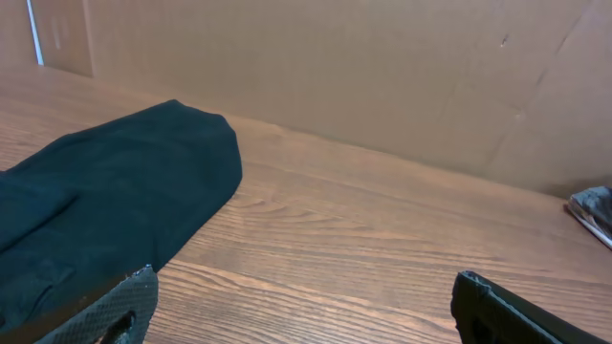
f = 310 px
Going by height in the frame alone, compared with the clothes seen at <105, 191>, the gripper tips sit lower.
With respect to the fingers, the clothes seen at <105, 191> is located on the left.
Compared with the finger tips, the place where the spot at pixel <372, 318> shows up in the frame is lower.
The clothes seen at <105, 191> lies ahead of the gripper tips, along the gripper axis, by 20.8 centimeters.
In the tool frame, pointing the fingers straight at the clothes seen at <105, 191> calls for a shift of 21.0 centimeters to the left and 8.7 centimeters down.
